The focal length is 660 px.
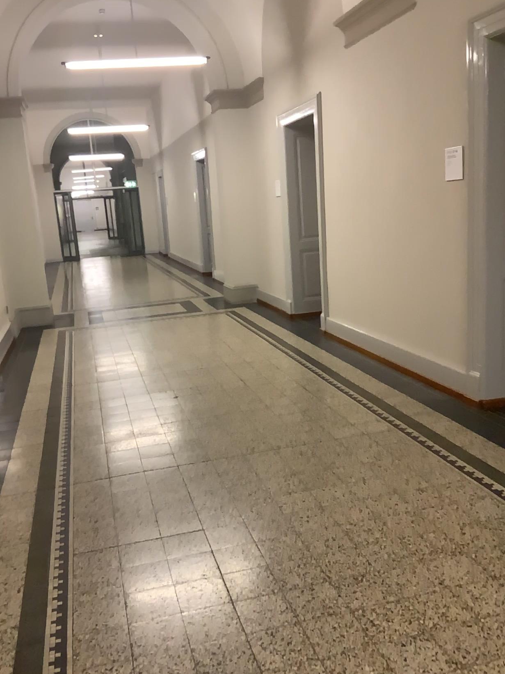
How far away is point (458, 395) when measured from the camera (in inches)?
187

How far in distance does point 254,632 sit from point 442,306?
3.15m

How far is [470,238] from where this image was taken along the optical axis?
4304mm

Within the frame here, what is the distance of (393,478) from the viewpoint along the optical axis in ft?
11.5

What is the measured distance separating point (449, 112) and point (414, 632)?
3.42m

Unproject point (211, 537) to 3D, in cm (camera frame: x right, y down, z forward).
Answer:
(-19, 92, 301)

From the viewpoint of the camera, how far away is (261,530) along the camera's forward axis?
3047 mm

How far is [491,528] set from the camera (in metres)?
2.96

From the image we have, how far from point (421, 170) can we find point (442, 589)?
322 cm

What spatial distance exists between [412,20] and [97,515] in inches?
157

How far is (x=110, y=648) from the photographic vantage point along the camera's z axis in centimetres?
230

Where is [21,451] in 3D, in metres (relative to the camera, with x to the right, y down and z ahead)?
(-1.49, 0.74, 4.20)

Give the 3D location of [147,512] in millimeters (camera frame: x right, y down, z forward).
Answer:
(-528, 880, 3288)

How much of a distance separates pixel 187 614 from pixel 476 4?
3.86 meters

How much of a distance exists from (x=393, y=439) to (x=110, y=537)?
6.05ft

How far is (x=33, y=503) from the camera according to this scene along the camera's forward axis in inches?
136

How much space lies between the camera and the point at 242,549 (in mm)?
2897

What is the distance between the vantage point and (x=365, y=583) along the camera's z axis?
2.59 meters
